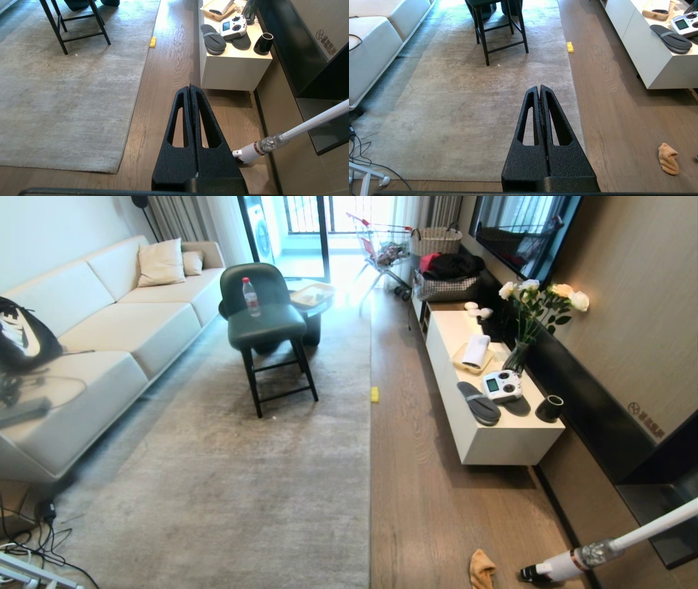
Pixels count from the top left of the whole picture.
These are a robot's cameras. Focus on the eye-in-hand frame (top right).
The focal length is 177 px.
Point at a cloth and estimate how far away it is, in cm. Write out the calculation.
Position in the image: (668, 158)
Opposite edges: (667, 144), (669, 174)
Size in the image = √((669 - 667)² + (174 - 144)²) = 30 px
Real size ≈ 16.9 cm
Distance = focal length × real size / size in the image = 177 × 16.9 / 30 = 99.7 cm
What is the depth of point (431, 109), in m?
1.345
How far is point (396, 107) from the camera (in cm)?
138.1
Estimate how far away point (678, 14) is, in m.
1.228
